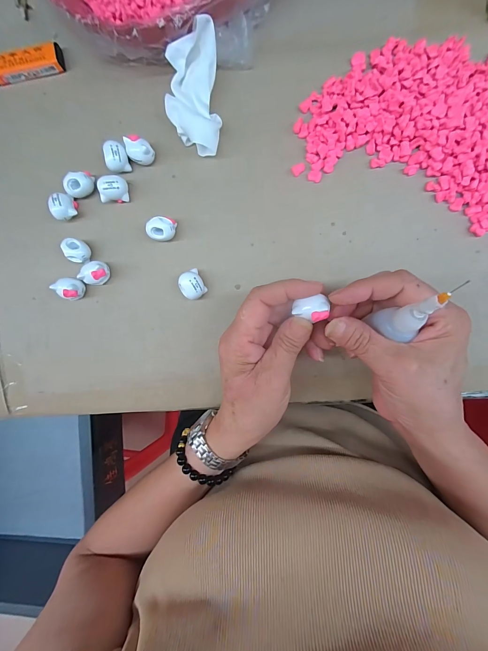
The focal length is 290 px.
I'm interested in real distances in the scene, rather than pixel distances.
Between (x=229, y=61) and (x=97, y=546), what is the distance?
18.26 inches

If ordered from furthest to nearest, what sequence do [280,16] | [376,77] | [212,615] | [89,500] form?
[89,500]
[280,16]
[376,77]
[212,615]

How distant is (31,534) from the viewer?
1.893 ft

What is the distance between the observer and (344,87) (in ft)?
0.81

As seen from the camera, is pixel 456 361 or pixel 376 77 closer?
pixel 456 361

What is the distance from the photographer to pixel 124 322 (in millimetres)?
286

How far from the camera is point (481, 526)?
223mm

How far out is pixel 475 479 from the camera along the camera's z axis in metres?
0.20

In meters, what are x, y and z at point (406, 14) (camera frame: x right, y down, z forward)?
(0.145, -0.277, 0.257)

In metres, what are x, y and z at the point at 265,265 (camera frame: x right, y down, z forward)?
(0.020, -0.056, 0.268)

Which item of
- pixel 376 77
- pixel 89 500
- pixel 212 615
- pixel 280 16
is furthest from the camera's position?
pixel 89 500

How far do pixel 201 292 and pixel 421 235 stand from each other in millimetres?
201

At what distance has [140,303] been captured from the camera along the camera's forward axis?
0.28 metres

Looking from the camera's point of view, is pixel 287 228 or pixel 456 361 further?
pixel 287 228

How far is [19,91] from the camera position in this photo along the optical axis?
289 millimetres

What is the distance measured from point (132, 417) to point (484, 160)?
1135mm

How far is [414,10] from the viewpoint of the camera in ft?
0.84

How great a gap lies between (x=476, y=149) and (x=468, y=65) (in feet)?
0.24

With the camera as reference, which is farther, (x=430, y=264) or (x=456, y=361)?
(x=430, y=264)

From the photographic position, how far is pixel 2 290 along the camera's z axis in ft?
0.96

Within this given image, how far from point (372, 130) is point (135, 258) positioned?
0.24m

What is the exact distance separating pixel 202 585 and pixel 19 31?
509 mm

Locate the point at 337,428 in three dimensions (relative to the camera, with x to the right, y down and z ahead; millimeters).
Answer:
(100, 110, 309)
